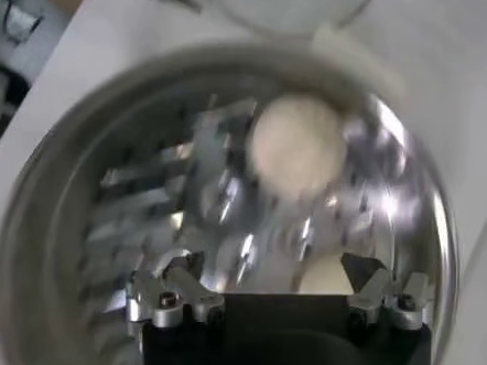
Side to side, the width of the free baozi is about 0.083 m.
